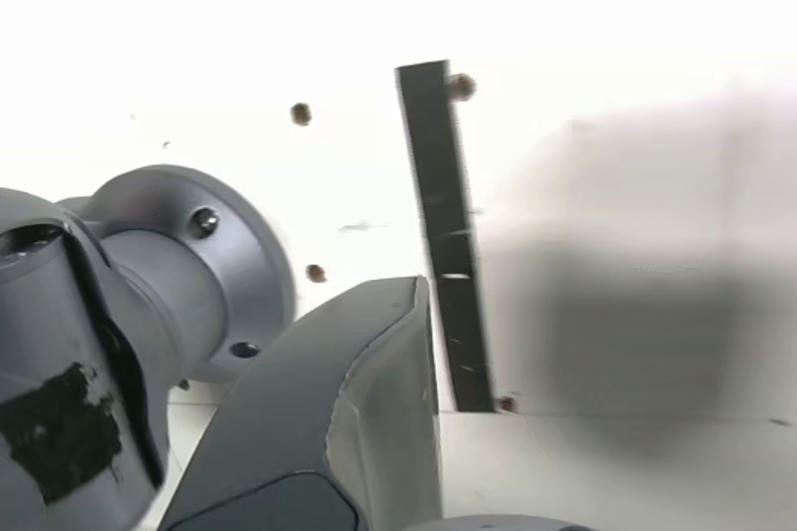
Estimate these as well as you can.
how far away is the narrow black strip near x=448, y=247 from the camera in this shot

Somewhere near 23.8cm.

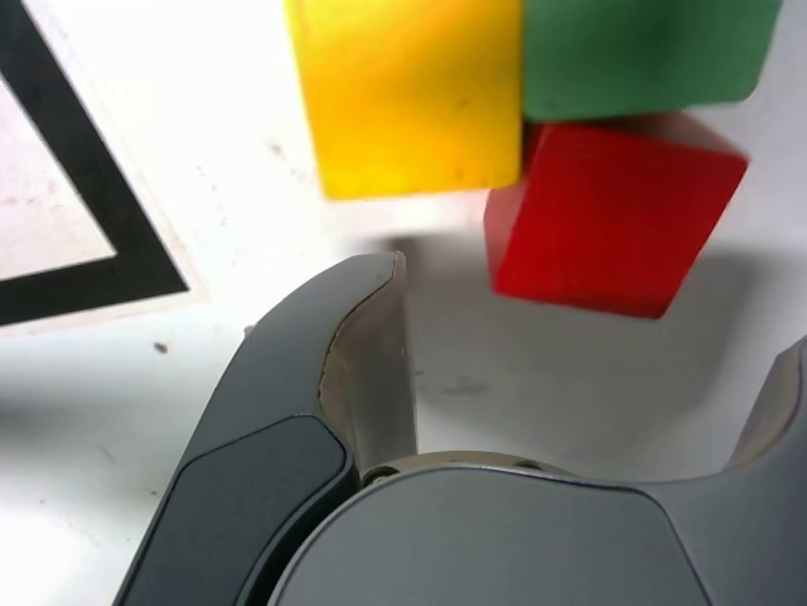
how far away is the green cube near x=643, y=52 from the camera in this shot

Somewhere near 8.1cm.

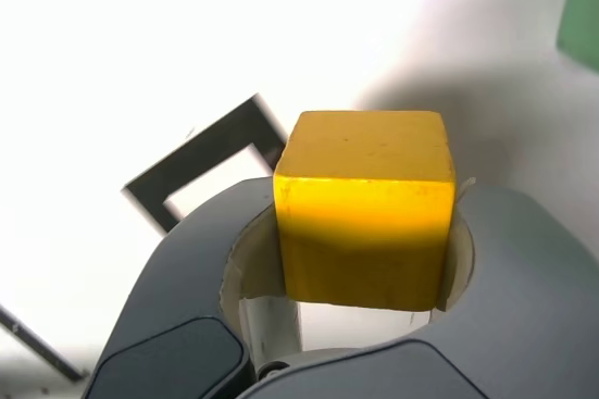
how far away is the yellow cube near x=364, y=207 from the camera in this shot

Somewhere near 9.3cm.

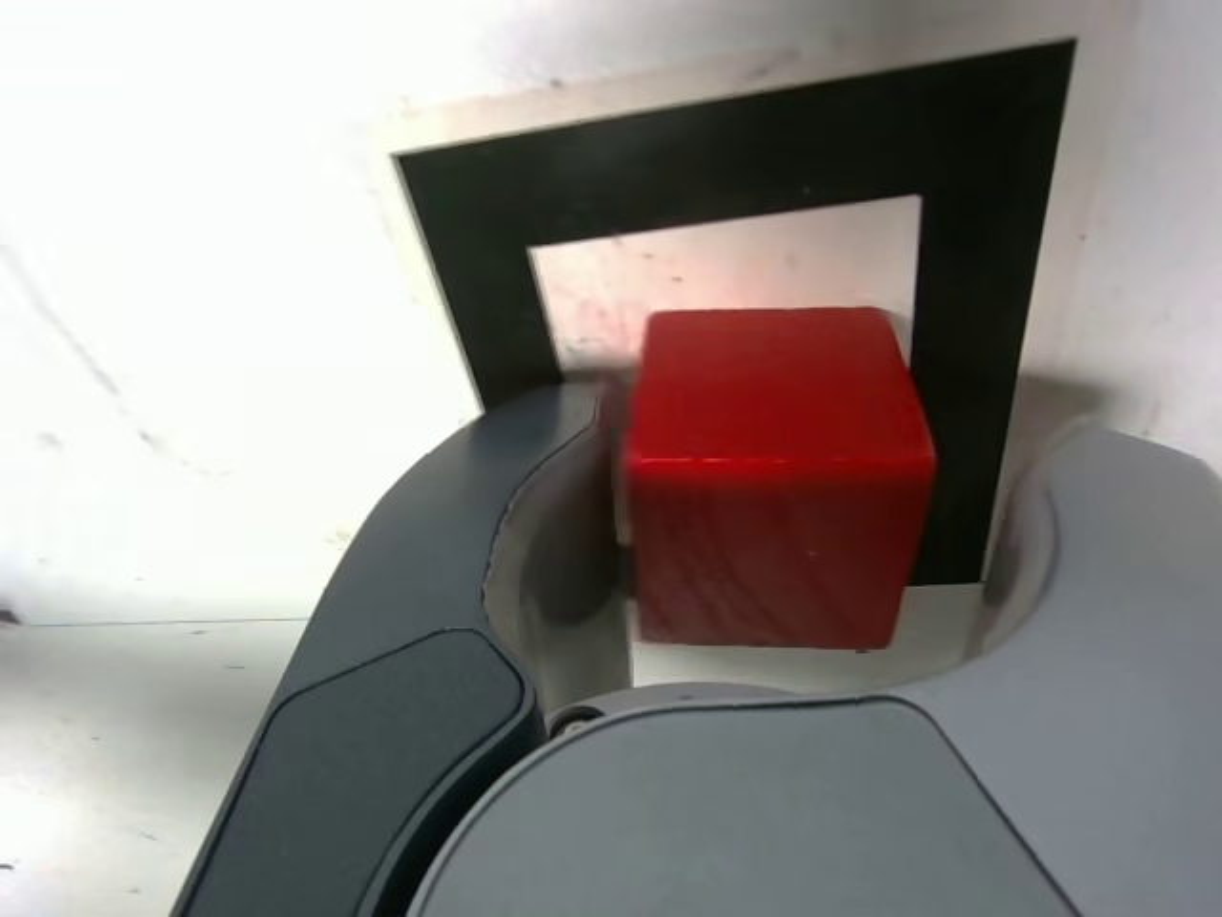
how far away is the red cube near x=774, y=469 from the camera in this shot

Somewhere near 9.6cm.

